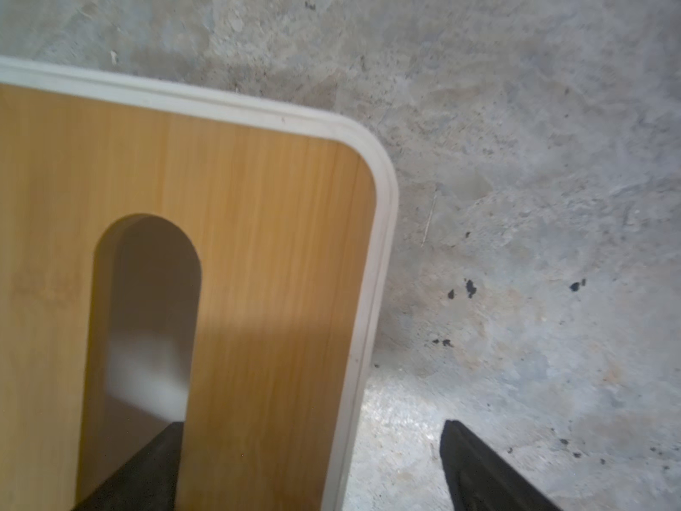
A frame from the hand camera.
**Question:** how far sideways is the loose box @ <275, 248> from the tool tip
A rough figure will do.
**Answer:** 1 centimeter to the left

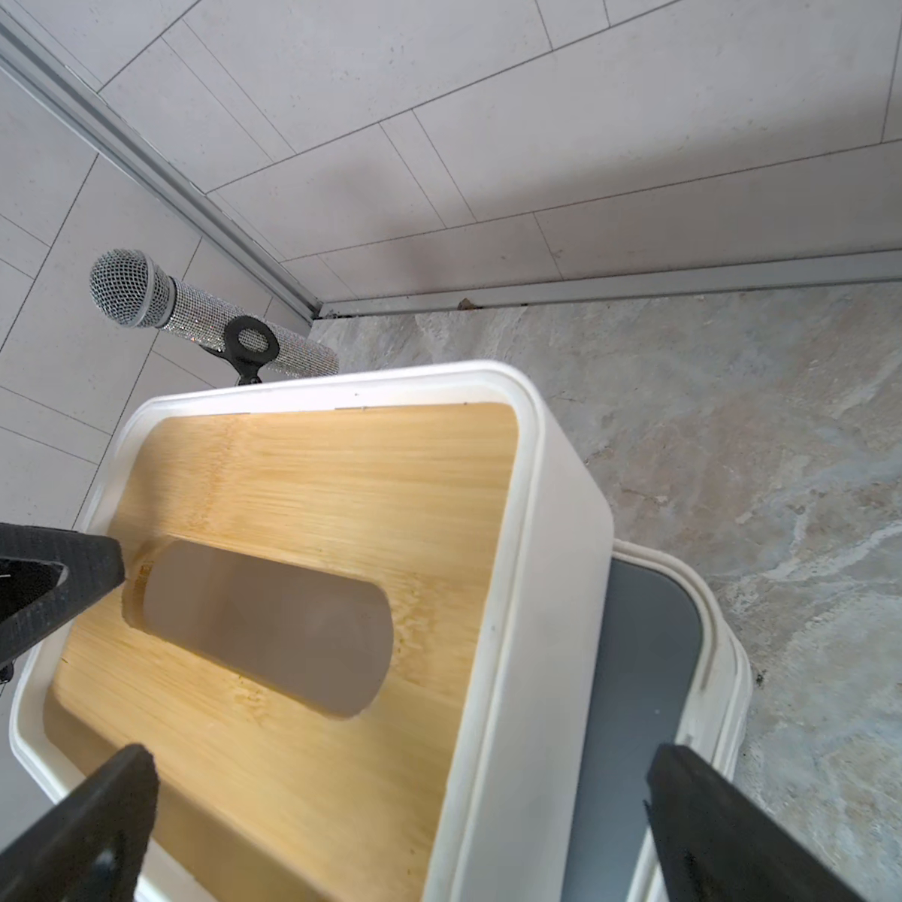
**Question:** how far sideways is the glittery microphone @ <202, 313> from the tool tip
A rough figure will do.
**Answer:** 16 centimeters to the left

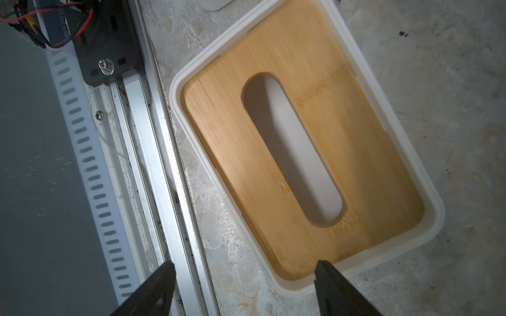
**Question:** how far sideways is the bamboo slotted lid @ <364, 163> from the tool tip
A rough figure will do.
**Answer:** 10 centimeters to the right

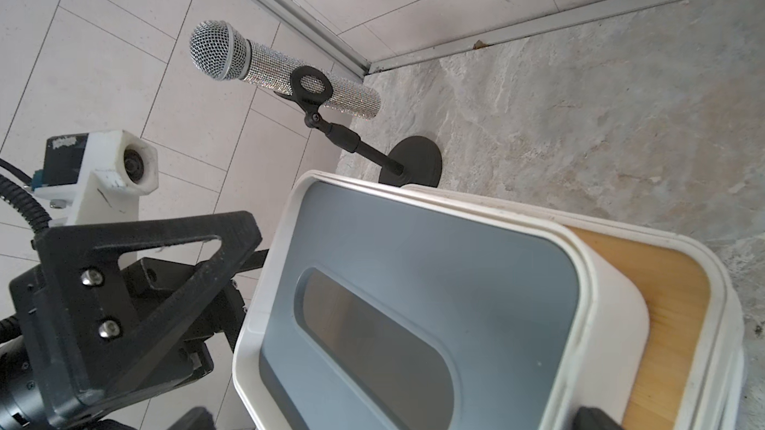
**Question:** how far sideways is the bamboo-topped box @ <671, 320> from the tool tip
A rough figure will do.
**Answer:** 10 centimeters to the right

